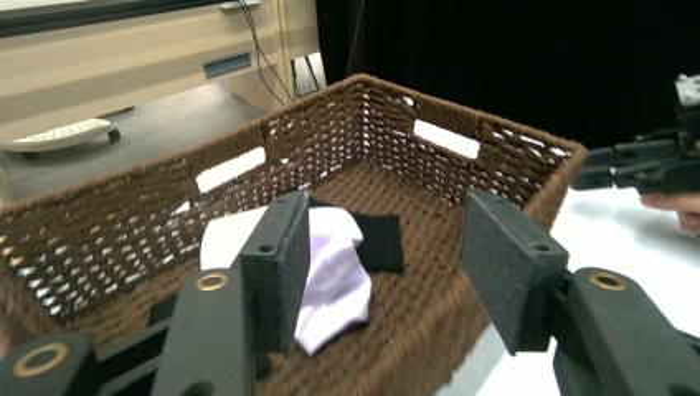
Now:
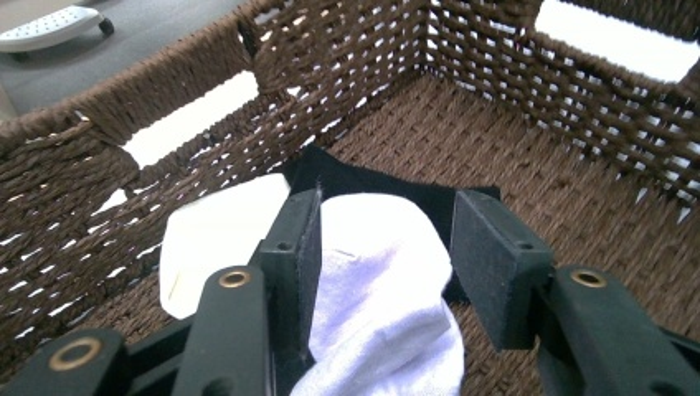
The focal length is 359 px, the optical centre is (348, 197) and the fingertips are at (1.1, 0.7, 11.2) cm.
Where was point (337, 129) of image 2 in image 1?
[308, 188]
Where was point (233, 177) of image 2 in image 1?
[245, 207]
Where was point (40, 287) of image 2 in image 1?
[133, 255]
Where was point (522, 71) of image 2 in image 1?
[413, 156]
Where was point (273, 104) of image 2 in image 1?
[272, 167]
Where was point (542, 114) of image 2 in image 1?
[427, 180]
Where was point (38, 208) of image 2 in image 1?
[150, 205]
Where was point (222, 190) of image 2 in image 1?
[237, 213]
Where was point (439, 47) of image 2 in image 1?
[370, 144]
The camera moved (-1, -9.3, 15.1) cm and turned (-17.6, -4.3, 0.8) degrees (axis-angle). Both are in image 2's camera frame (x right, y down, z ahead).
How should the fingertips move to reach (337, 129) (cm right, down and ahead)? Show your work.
Same point in image 1: (308, 188)
Lens distortion: small
Without the rotation = (308, 188) rotated by (17.6, 4.3, -0.8) degrees = (333, 74)
Disparity in y = 74 - 129 = -55 px
Pixels from centre = 74 - 197 = -123 px
Depth = (focal length · move down - pixels from centre · move ahead) / disparity = (359 · (-9.3) - (-123) · 15.1) / (-55) = (-3338.7 - (-1857.3)) / (-55) = -1481.4 / (-55) = 26.9 cm
Right of the camera = (x - centre x) · depth / focal length = (337 - 348) · 26.9 / 359 = -0.8 cm
Down from the camera = (y - centre y) · depth / focal length = (129 - 197) · 26.9 / 359 = -5.1 cm
Offset = (right, down, depth) - fingertips = (-0.8, -5.1, 26.9) - (1.1, 0.7, 11.2) = (-1.9, -5.8, 15.7) cm
Between the fingers? no
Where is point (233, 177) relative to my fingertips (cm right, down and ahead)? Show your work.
Same point in image 1: (245, 207)
Lens distortion: small
Without the rotation = (245, 207) rotated by (17.6, 4.3, -0.8) degrees = (270, 96)
Disparity in y = 96 - 177 = -81 px
Pixels from centre = 96 - 197 = -101 px
Depth = (focal length · move down - pixels from centre · move ahead) / disparity = (359 · (-9.3) - (-101) · 15.1) / (-81) = (-3338.7 - (-1525.1)) / (-81) = -1813.6 / (-81) = 22.4 cm
Right of the camera = (x - centre x) · depth / focal length = (233 - 348) · 22.4 / 359 = -7.2 cm
Down from the camera = (y - centre y) · depth / focal length = (177 - 197) · 22.4 / 359 = -1.2 cm
Offset = (right, down, depth) - fingertips = (-7.2, -1.2, 22.4) - (1.1, 0.7, 11.2) = (-8.3, -1.9, 11.2) cm
Between the fingers? no
